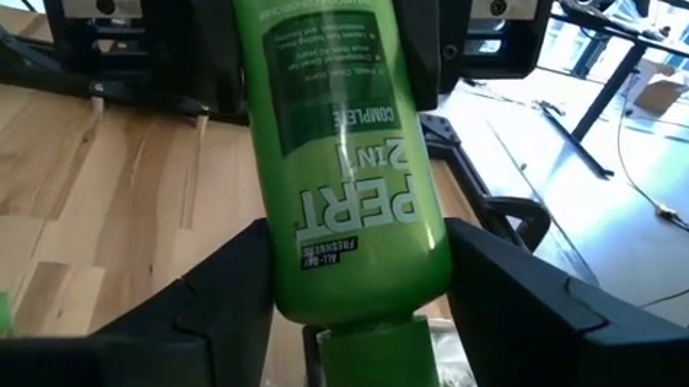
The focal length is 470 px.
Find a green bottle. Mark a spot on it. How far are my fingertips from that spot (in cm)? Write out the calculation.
Where the fingertips would meet: at (366, 233), depth: about 10.9 cm
Green bottle: at (361, 254), depth: about 8.9 cm
Forward = object depth - fingertip depth = 8.9 - 10.9 = -2.0 cm
Right of the fingertips: about -0.3 cm
Down from the fingertips: about 0.0 cm
Distance = sqrt(forward^2 + right^2 + down^2) = sqrt((-2.0)^2 + (-0.3)^2 + 0.0^2) = 2.0 cm
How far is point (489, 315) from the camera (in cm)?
8.1
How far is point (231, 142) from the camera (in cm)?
50.9
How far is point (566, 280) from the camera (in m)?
0.072
